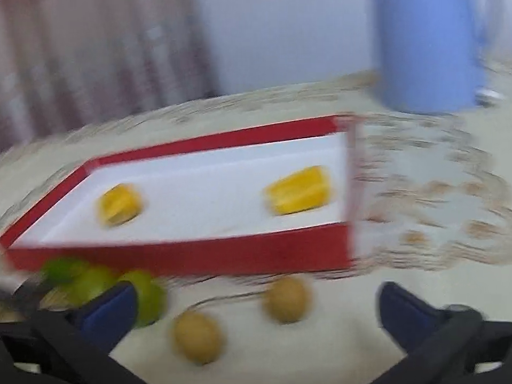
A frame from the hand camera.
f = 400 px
1. In the sentence 'the round yellow-brown fruit at (197, 335) is ___ than the blue kettle', which word makes the sentence false, bigger or smaller?
bigger
2. If both were equally far from the lens, would the blue kettle block less of the view behind it than the round yellow-brown fruit at (197, 335)?
no
3. Does moving the round yellow-brown fruit at (197, 335) a short way to the left in the image take it farther from the blue kettle?
yes
4. If a radar at the camera scanned the scene, which of the round yellow-brown fruit at (197, 335) or the blue kettle would give the shorter echo delay?
the round yellow-brown fruit
5. Would nudging the camera leftward bring the blue kettle closer to the middle of the view?
no
